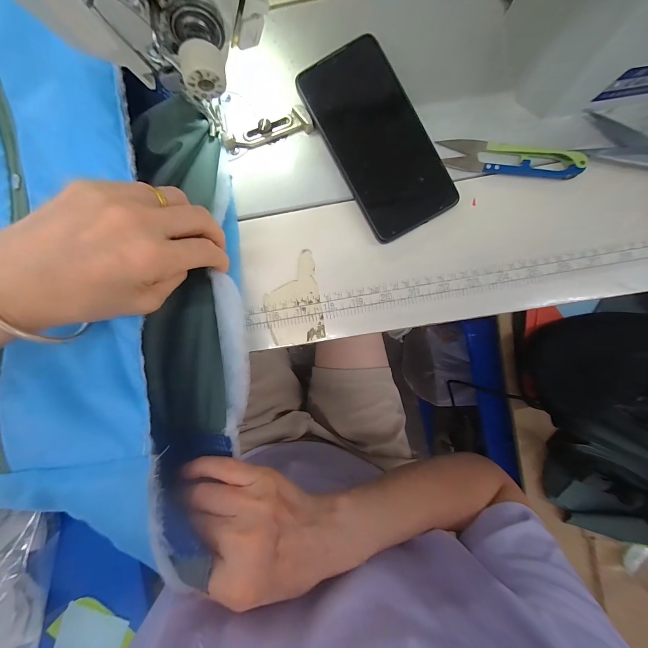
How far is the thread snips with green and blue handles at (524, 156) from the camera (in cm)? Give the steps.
Edge pixels: (435, 142), (588, 157)
Physical size parallel to the image plane ~ 13.0 cm
Size in pixels = sqrt((588 - 435)**2 + (157 - 142)**2) = 154 px
Focal length ~ 280 px
Distance from the camera = focal length * physical size / size in pixels = 280 * 13.0 / 154 = 23.6 cm
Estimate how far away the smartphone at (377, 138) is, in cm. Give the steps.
Edge pixels: (331, 53), (424, 224)
Physical size parallel to the image plane ~ 17.0 cm
Size in pixels = sqrt((424 - 331)**2 + (224 - 53)**2) = 195 px
Distance from the camera = focal length * physical size / size in pixels = 280 * 17.0 / 195 = 24.4 cm
